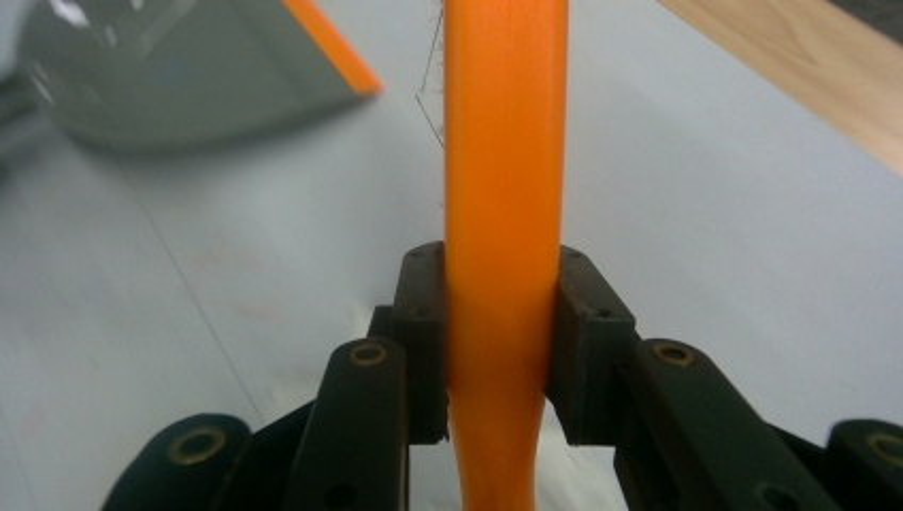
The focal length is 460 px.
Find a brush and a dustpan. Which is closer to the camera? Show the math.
Brush: pixel (503, 192), depth: about 8.4 cm
Dustpan: pixel (182, 73), depth: about 26.3 cm
Compare the depths: 8.4 < 26.3
Closer: brush
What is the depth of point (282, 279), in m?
0.22
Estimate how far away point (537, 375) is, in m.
0.09
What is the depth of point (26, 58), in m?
0.23
